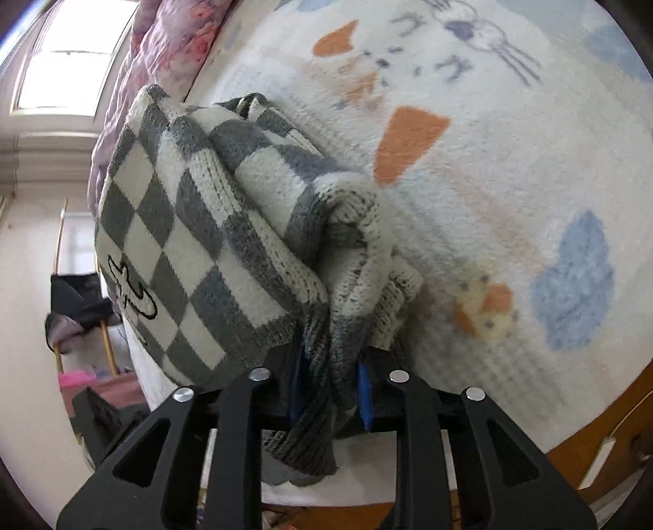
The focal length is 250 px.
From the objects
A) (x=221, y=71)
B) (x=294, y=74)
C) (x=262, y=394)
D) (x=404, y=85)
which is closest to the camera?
(x=262, y=394)

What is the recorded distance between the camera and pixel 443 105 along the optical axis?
0.10m

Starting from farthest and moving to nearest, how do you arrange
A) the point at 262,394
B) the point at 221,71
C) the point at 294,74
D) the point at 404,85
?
the point at 221,71 → the point at 294,74 → the point at 404,85 → the point at 262,394

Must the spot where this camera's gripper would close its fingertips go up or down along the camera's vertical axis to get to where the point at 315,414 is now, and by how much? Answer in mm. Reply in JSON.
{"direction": "down", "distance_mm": 23}

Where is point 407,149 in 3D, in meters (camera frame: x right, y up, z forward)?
(0.045, 0.064, 0.120)

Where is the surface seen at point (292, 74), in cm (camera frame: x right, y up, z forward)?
(-2.8, 17.1, 17.2)

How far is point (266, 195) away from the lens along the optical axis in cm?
10.2

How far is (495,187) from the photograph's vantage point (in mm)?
91

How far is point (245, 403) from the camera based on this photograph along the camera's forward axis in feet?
0.20

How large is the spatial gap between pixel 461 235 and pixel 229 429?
117mm

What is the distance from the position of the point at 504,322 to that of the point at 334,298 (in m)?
0.08

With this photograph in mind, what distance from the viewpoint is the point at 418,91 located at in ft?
0.36

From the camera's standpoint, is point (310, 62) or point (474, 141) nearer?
point (474, 141)

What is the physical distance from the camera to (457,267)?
0.352ft

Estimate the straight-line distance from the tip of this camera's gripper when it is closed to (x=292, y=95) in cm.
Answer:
18.7

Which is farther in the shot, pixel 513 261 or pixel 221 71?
pixel 221 71

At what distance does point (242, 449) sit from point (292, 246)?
0.07 metres

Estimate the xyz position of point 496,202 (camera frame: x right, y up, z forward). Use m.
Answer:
(0.077, 0.029, 0.092)

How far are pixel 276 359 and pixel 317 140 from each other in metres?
0.14

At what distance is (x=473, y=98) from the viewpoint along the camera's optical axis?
91 mm

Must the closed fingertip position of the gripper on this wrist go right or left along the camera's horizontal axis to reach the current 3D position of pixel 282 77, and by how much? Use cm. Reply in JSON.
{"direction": "left", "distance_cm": 4.0}

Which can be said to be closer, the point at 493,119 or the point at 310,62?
the point at 493,119

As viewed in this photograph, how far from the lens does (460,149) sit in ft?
0.33

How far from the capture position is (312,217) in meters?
0.09

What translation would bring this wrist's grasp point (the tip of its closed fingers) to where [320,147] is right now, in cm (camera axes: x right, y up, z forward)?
(-0.4, 11.8, 2.8)

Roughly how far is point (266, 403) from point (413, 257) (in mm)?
95

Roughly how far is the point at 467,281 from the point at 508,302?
2.3cm
